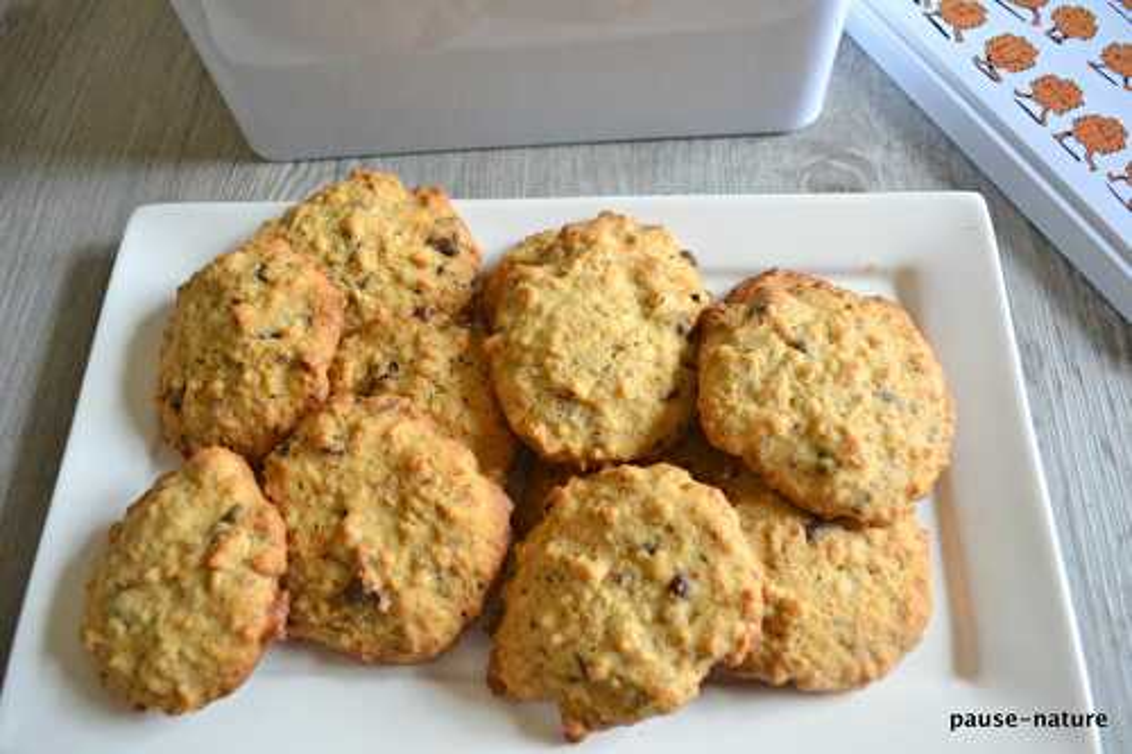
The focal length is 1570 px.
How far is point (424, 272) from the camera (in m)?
0.443
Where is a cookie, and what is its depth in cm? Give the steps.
Position in the image: (625, 598)
Edge pixels: (515, 698), (725, 501)
Size in pixels = sqrt((725 - 515)^2 + (698 - 501)^2) = 288 px
Real size ≈ 7.0 cm
Distance from the camera = focal length * real size / size in pixels = 1570 * 7.0 / 288 = 38.2 cm
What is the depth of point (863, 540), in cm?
40.0
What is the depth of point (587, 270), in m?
0.427
